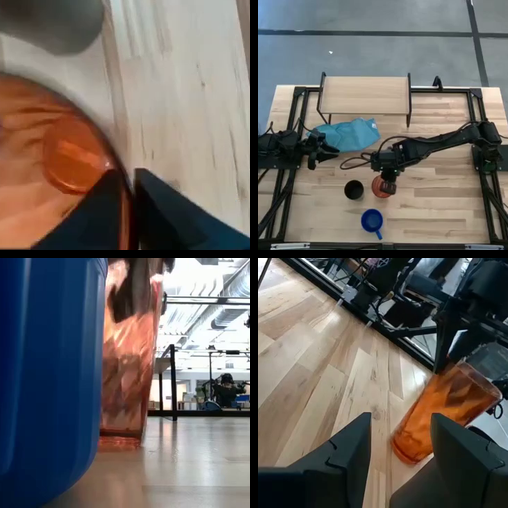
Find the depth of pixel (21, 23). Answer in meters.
0.149

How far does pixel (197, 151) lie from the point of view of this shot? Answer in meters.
0.236

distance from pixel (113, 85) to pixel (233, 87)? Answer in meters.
0.086

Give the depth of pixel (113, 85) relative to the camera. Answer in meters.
0.245

